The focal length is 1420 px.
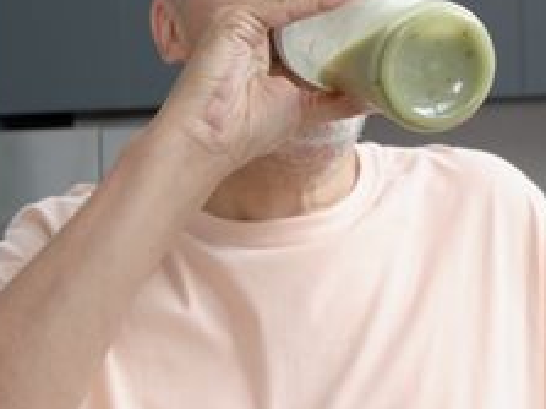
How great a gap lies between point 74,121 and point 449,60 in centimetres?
378

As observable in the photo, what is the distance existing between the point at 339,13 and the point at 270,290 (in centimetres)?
23

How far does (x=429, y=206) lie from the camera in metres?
1.09

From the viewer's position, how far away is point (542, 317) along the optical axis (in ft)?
3.45

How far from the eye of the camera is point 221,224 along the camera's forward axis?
107cm

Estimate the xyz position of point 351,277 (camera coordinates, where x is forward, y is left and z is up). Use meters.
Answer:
(1.05, -0.06, -0.05)

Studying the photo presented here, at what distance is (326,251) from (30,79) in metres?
3.42

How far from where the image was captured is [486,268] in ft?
3.44

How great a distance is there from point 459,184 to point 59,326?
357 millimetres

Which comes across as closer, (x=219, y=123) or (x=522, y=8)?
(x=219, y=123)

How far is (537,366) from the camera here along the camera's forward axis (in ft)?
3.45

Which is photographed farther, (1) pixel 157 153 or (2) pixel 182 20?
(2) pixel 182 20

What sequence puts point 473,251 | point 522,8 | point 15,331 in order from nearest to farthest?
point 15,331 → point 473,251 → point 522,8

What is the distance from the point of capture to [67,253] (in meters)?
0.91

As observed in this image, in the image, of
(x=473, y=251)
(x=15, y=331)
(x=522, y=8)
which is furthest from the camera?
(x=522, y=8)

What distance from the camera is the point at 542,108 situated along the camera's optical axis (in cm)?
435

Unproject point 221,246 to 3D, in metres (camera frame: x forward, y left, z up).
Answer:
(1.07, 0.04, -0.03)

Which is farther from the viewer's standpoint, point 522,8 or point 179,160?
point 522,8

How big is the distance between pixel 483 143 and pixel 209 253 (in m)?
3.45

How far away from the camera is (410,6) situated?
892 mm

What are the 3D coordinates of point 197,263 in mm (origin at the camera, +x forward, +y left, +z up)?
(1065, 57, -44)

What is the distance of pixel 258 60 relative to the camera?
0.96 m

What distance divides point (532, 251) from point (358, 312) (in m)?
0.14
